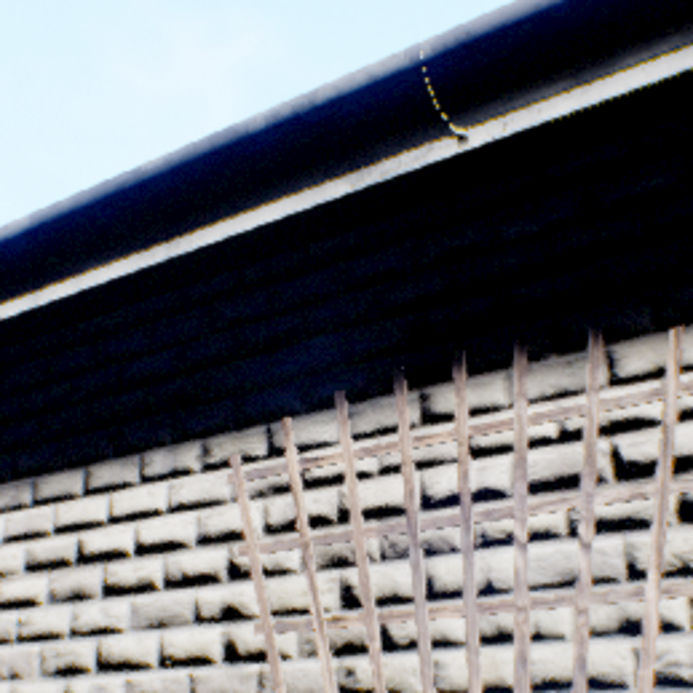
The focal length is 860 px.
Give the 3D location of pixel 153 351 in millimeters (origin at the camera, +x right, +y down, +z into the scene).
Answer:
(-647, 35, 2961)

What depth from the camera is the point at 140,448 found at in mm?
2828

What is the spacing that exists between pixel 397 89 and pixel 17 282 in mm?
1498

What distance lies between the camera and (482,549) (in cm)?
205

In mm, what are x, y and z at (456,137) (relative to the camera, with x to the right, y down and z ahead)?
(298, -539, 2362)

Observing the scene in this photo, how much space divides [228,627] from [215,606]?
0.28 ft

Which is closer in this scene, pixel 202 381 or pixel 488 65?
pixel 488 65

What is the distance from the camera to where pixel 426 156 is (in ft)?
7.92

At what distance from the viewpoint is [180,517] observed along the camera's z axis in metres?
2.62

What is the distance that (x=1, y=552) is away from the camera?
9.89 feet

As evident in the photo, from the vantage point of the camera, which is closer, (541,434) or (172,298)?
(541,434)

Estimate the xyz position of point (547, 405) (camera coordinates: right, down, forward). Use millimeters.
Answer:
(503, 155, 2110)

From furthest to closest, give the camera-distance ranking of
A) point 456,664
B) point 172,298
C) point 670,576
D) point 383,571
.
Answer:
point 172,298 > point 383,571 > point 456,664 > point 670,576

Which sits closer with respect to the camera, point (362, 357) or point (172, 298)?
point (362, 357)

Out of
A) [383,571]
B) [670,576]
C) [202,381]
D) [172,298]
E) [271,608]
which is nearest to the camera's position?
[670,576]

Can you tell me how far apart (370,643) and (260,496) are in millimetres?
592

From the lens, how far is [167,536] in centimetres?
262

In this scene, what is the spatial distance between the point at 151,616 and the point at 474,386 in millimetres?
1210

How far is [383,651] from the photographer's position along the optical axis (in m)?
2.09

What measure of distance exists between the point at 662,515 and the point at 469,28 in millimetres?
1208

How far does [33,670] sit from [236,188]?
167 cm

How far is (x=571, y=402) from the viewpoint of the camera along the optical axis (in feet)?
6.82

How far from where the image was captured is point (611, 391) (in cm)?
203
